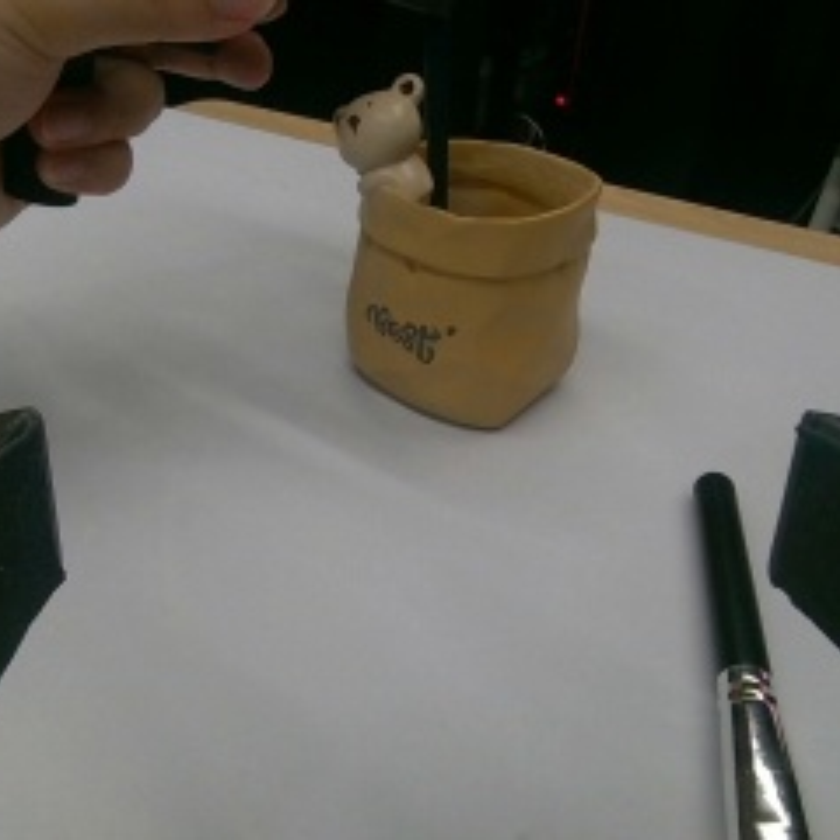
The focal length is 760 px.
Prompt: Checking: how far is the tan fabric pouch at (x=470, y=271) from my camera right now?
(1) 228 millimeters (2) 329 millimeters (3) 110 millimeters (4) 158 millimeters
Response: 1

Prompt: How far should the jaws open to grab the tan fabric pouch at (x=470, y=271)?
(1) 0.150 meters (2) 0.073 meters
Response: 2

